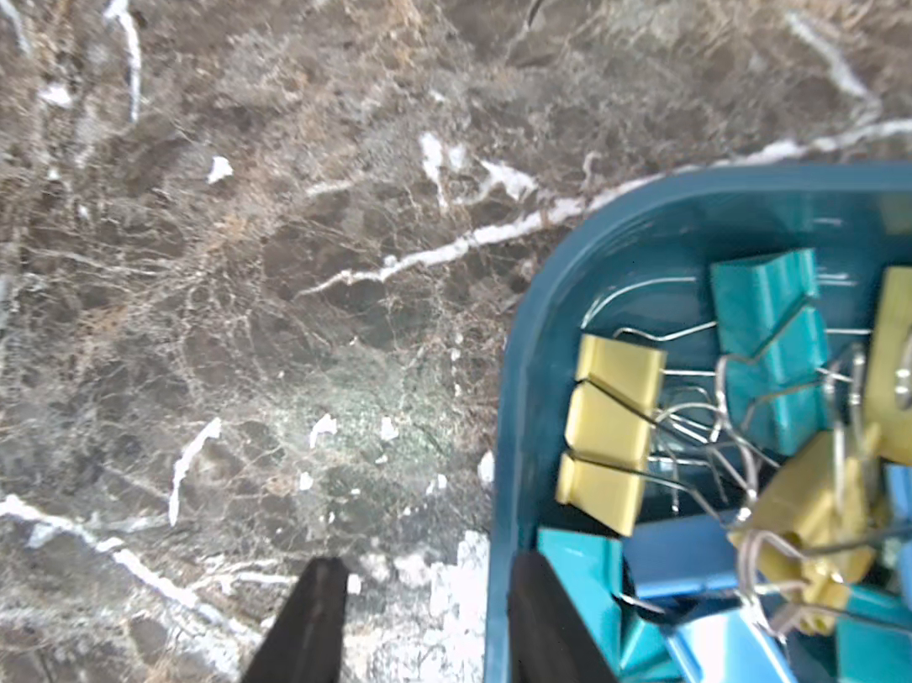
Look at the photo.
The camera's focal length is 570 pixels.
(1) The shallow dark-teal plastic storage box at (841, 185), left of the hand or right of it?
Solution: right
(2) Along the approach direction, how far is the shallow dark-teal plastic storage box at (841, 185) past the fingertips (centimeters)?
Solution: 5 centimetres
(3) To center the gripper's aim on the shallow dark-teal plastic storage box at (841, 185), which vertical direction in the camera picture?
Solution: up
